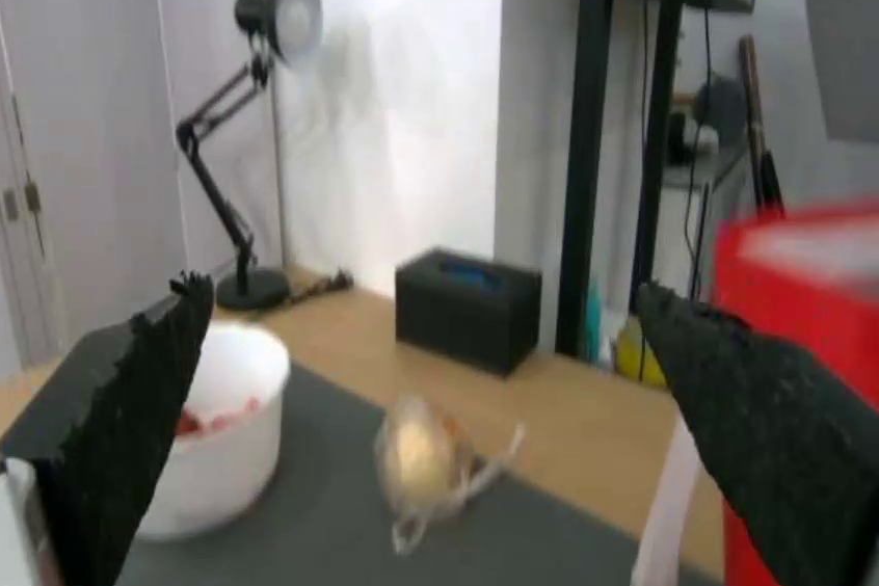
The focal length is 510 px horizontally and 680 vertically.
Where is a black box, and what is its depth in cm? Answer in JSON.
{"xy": [464, 308], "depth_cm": 76.2}
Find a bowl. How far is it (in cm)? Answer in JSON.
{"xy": [215, 472], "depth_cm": 48.7}
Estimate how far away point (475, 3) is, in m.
0.786
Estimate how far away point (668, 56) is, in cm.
116.7
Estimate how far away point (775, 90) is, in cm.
228.3
